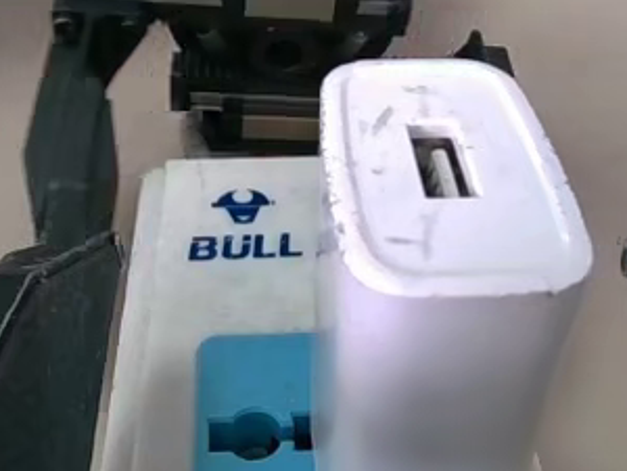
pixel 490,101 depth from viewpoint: 0.105 m
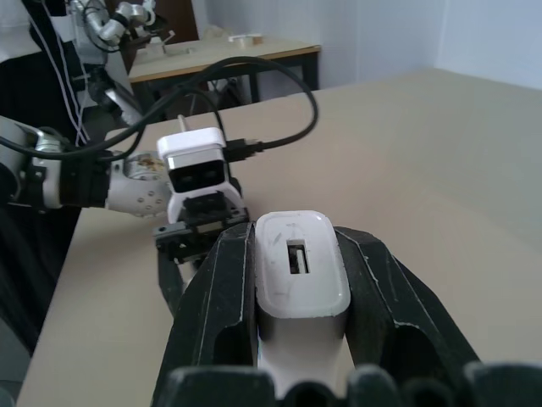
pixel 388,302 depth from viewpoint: 0.063 m
